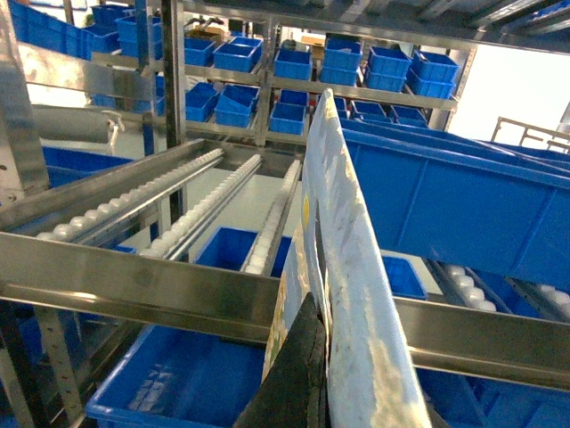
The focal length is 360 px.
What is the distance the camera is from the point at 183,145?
3.782 feet

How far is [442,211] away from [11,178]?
0.668m

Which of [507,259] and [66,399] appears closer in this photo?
[507,259]

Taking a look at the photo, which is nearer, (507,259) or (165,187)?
(507,259)

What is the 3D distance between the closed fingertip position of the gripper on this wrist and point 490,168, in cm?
49.9

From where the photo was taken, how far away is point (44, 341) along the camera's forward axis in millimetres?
727

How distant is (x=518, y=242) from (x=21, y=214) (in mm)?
770

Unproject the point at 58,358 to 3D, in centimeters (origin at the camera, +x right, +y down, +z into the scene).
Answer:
(-50.7, 29.9, 76.5)

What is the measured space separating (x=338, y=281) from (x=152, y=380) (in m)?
0.998

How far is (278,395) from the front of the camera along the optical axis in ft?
0.206

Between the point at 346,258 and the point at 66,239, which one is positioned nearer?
the point at 346,258

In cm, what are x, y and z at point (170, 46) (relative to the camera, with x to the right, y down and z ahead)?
(-35.2, -50.3, 102.4)

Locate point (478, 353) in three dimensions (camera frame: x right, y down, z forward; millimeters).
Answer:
(244, 174, 463)

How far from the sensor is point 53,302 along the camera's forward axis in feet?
1.528

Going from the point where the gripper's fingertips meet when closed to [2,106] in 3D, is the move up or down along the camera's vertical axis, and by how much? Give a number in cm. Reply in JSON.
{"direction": "up", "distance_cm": 18.2}

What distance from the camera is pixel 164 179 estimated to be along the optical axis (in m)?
0.893

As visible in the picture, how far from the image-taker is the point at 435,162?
0.515m

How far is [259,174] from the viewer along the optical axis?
126.0 centimetres

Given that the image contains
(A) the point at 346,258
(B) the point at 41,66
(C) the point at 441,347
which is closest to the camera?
(A) the point at 346,258

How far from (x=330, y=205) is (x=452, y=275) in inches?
22.33

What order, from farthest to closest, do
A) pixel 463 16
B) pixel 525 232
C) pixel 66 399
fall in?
pixel 463 16 → pixel 66 399 → pixel 525 232

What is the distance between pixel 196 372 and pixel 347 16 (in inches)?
44.05

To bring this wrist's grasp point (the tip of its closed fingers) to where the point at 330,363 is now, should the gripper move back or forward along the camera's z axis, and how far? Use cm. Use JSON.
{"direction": "back", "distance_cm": 2.2}

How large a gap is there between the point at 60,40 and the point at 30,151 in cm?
65.2

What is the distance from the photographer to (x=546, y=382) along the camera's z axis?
46.4 centimetres

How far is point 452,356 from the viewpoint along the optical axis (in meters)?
0.462

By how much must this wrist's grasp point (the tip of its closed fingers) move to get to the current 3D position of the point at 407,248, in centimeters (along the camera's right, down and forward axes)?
(17.7, 2.2, 47.3)
